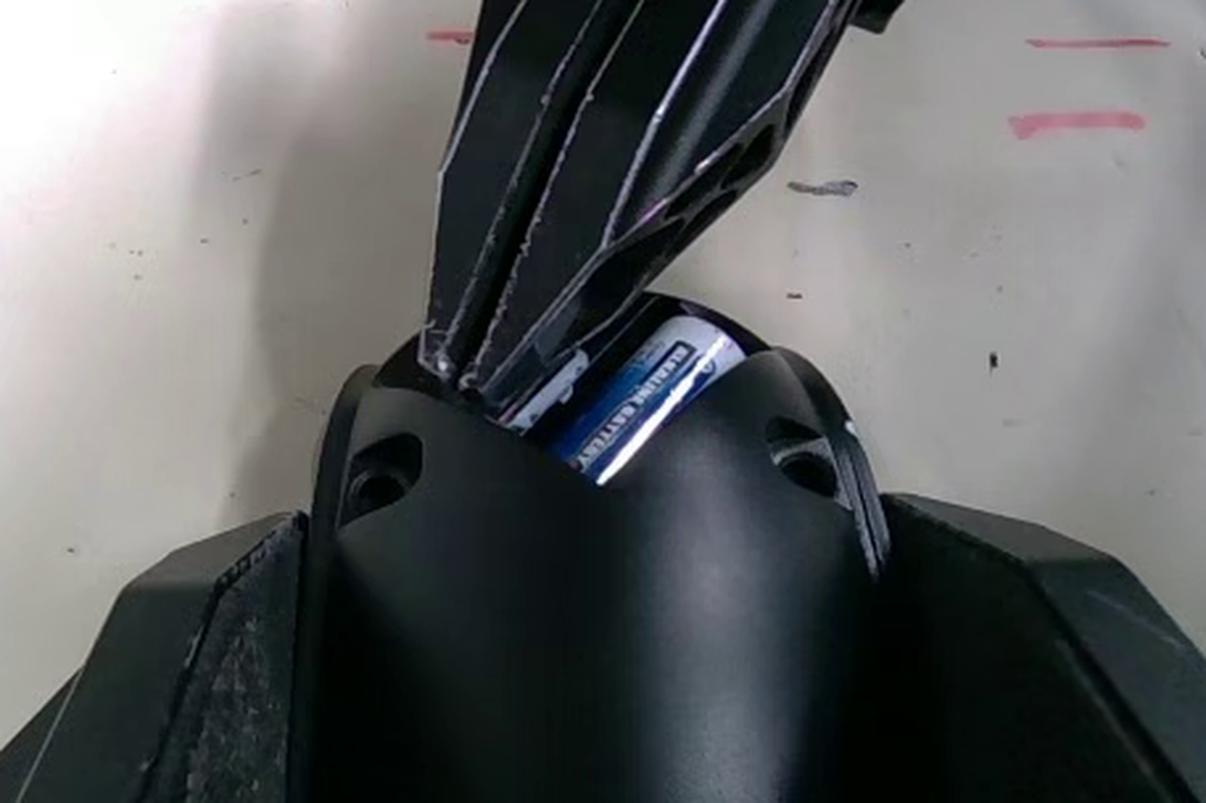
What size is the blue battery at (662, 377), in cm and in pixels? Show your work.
Real span ~ 1.9 cm
Endpoints: (570, 462), (716, 328)
Apparent span = sqrt((716 - 570)**2 + (462 - 328)**2) = 198 px
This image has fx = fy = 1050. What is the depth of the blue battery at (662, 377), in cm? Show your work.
Depth = focal length * real span / apparent span = 1050 * 1.9 / 198 = 10.1 cm
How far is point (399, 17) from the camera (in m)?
0.172
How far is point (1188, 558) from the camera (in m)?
0.116
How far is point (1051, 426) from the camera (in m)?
0.126
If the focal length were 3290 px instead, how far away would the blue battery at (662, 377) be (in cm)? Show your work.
Depth = focal length * real span / apparent span = 3290 * 1.9 / 198 = 31.6 cm
